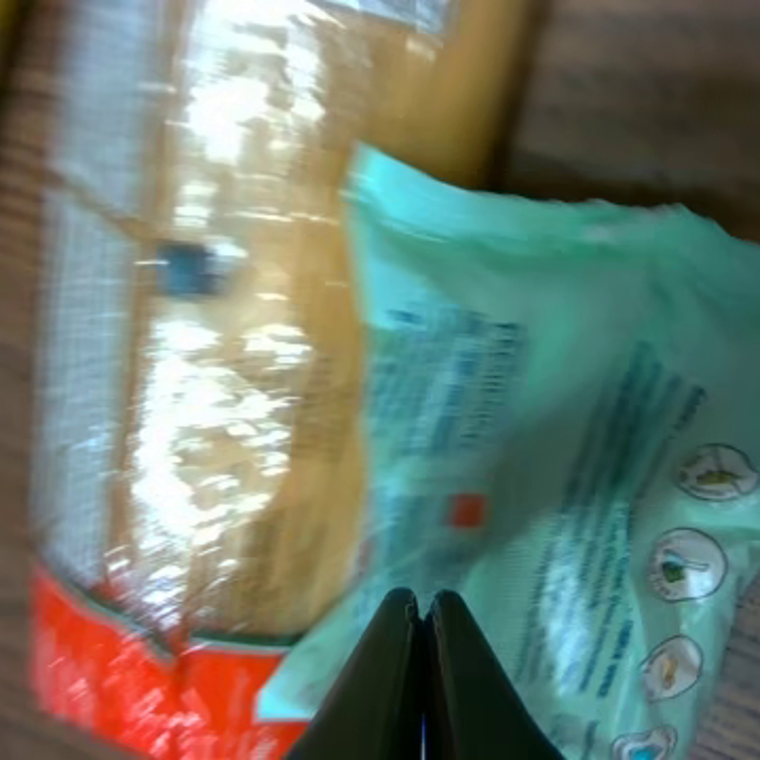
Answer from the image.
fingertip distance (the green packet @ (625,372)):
0.05 m.
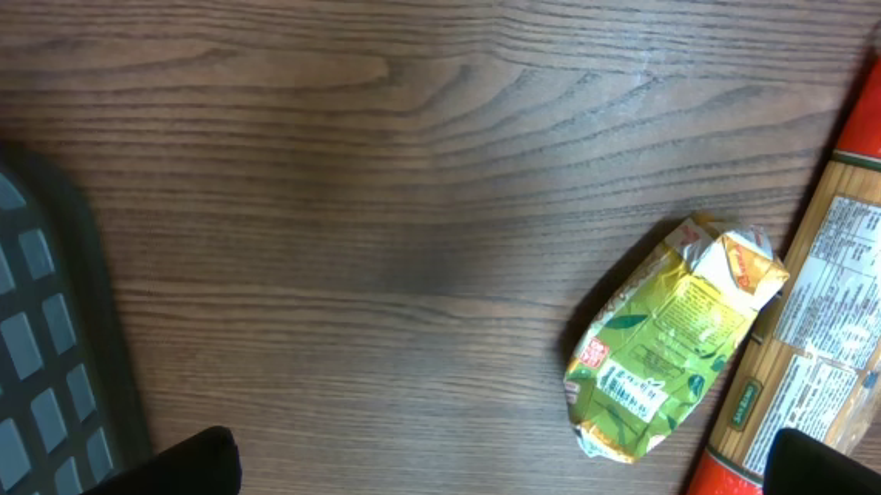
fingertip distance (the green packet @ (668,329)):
0.17 m.
